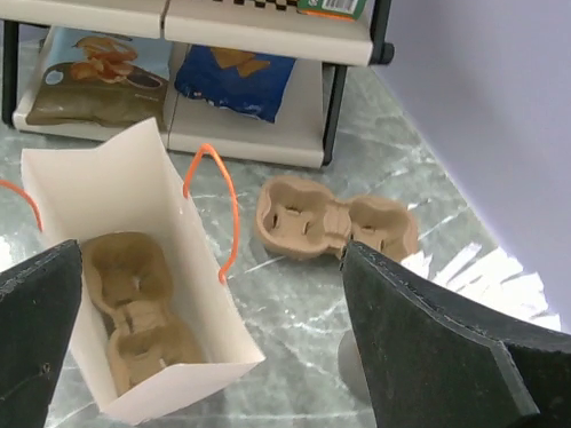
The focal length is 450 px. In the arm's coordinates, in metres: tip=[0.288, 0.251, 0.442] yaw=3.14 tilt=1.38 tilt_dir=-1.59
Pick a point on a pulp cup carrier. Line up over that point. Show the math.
Pulp cup carrier: pixel (129, 314)
Where the gripper would land: (191, 389)
Gap right in the image: about -0.076 m
Gap up in the image: about 0.076 m
Image right, in the arm's axes = (cos(yaw), sin(yaw)) = (cos(3.14), sin(3.14)) = (-1.000, 0.002)
Image up, in the arm's axes = (-sin(yaw), cos(yaw)) = (-0.002, -1.000)
Move = gap right * image right + gap up * image up = -0.076 * (-1.000, 0.002) + 0.076 * (-0.002, -1.000) = (0.076, -0.076) m
New position = tip + move = (0.288, 0.251) + (0.076, -0.076) = (0.364, 0.175) m
Length of the move = sqrt(0.076^2 + (-0.076)^2) = 0.107 m
Lined up already (within 0.02 m)? 0.107 >= 0.02, so no
